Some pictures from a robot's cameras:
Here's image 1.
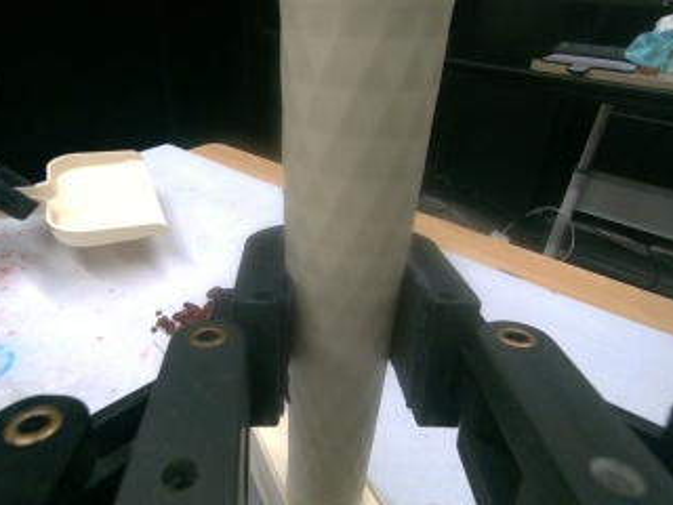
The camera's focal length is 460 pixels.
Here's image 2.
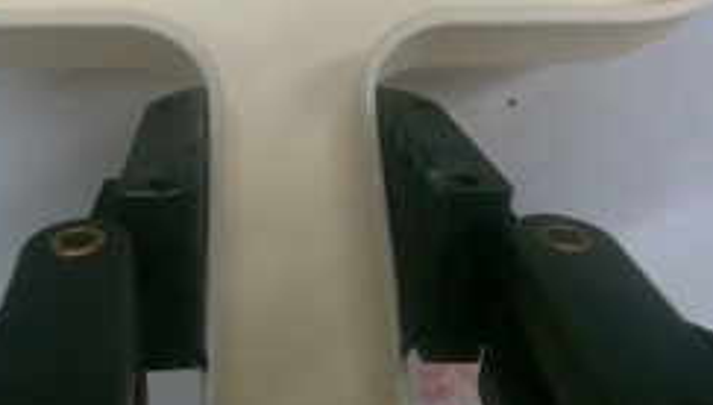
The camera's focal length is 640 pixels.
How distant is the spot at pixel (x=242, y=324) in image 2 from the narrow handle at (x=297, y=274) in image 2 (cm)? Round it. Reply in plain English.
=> Around 1 cm, point to point.
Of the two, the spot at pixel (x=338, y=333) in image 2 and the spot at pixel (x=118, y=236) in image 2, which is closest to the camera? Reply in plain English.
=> The spot at pixel (x=118, y=236) in image 2, I think.
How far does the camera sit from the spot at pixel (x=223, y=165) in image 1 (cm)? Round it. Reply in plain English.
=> I'd estimate 70 cm.
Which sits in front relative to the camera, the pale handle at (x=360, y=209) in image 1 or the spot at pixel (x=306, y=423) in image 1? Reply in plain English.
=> Should be the pale handle at (x=360, y=209) in image 1.
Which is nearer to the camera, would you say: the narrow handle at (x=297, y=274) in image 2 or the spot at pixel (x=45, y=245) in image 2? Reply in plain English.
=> The spot at pixel (x=45, y=245) in image 2, by the look of it.
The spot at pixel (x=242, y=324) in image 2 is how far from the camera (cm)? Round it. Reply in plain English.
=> About 9 cm from the camera.
